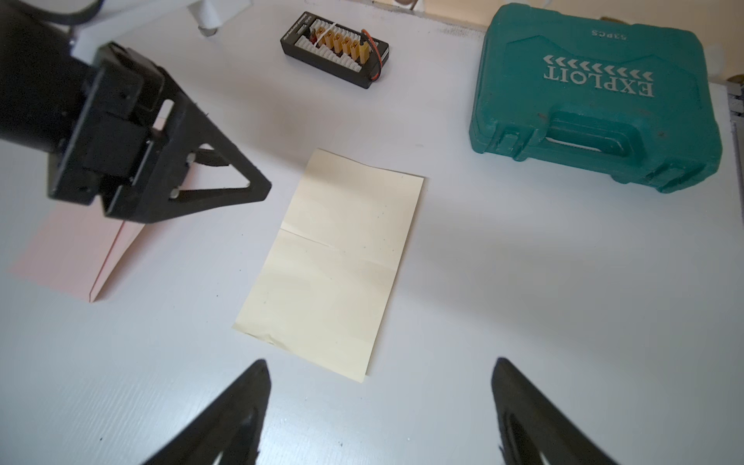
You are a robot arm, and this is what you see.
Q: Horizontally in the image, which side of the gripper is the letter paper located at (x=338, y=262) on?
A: Left.
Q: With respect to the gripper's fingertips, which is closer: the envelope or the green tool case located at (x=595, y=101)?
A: The green tool case.
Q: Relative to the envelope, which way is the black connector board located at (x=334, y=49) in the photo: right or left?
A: Right.
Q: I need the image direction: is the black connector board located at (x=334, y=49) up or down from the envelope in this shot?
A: Up.
